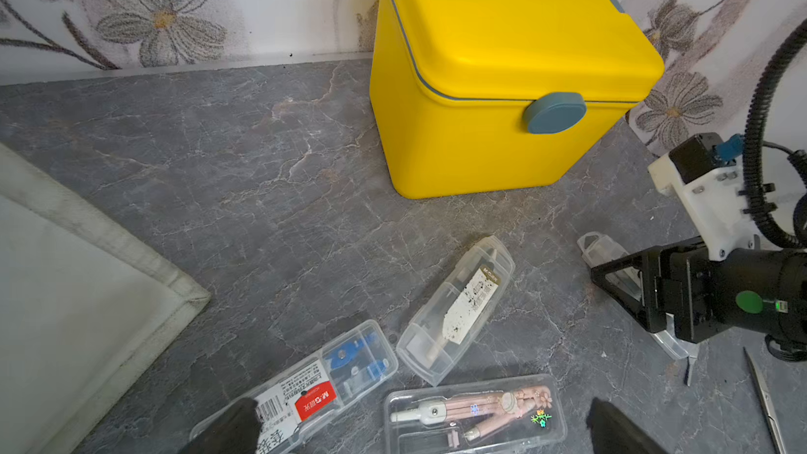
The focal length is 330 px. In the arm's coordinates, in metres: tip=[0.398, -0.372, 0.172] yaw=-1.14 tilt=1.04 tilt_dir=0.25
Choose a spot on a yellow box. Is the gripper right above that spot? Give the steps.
Yellow box: pixel (511, 51)
Spot straight below the gripper: (357, 428)
Error right in the image ≈ 0.056 m
Error up in the image ≈ 0.186 m
Image right, in the arm's axes = (cos(yaw), sin(yaw)) = (cos(-1.14), sin(-1.14)) = (0.418, -0.909)
Image up, in the arm's axes = (-sin(yaw), cos(yaw)) = (0.909, 0.418)
Move = error right * image right + error up * image up = 0.056 * (0.418, -0.909) + 0.186 * (0.909, 0.418) = (0.192, 0.027) m
Target = tip + move = (0.398, -0.372) + (0.192, 0.027) = (0.590, -0.345) m
Distance to move = sqrt(0.192^2 + 0.027^2) = 0.194 m
Lined up (within 0.02 m)? 0.194 >= 0.02, so no
